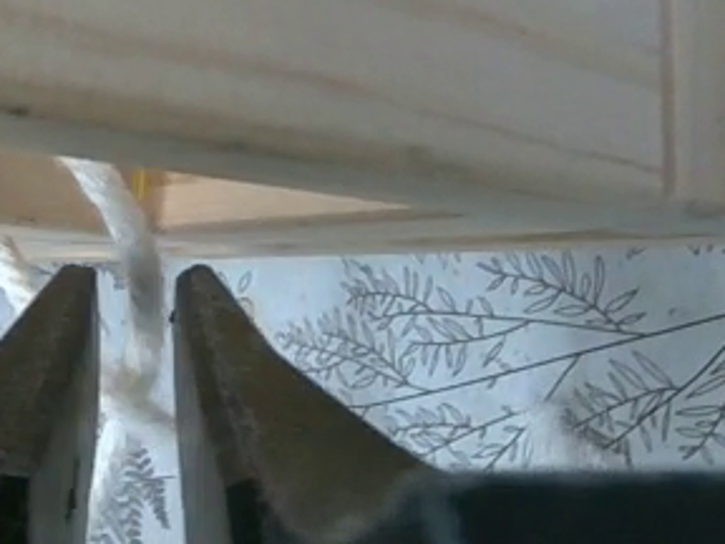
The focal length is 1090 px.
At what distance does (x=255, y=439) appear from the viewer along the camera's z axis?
0.288ft

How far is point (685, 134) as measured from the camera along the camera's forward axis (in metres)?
0.098

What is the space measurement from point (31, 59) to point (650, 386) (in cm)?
19.9

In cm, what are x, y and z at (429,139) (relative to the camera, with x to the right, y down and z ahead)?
(0.4, -0.9, 7.6)

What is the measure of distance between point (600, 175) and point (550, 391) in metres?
0.167

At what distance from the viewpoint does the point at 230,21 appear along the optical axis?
6.3cm

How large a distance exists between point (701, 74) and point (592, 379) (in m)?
0.152

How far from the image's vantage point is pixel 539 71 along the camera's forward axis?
84 millimetres

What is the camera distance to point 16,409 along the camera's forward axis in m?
0.091

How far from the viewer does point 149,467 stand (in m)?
0.353

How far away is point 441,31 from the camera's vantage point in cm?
7.7

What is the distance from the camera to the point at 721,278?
0.227 m

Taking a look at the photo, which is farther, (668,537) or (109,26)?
(109,26)

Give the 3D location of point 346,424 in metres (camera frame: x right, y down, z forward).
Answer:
(-0.002, 0.012, 0.094)

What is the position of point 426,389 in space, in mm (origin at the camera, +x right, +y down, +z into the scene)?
(14, 28, 276)

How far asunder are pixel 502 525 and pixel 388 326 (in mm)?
250

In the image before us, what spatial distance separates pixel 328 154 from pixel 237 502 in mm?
24

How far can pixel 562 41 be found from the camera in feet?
0.283

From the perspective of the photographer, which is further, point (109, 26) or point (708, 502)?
point (109, 26)
